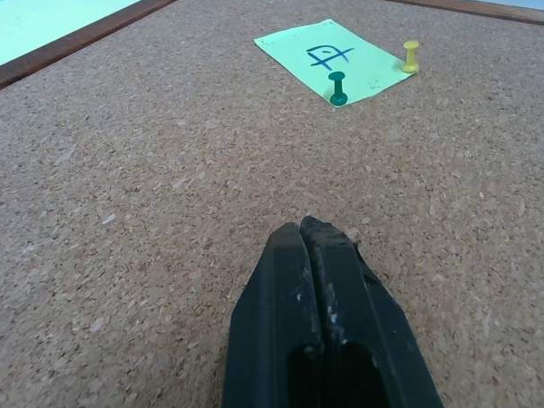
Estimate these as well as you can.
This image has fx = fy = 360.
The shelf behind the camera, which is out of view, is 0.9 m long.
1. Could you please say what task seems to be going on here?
The gripper seems to be working on a cork board, perhaps pinning up or removing a note.
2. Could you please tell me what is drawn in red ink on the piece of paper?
The marking is blue, not red.
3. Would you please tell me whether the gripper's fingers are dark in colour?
Yes, the gripper's fingers are dark.
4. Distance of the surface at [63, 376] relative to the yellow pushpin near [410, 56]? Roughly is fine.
0.18 m
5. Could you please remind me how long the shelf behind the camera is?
The shelf behind the camera is 0.9 m long.
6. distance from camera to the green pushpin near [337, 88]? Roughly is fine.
0.15 m
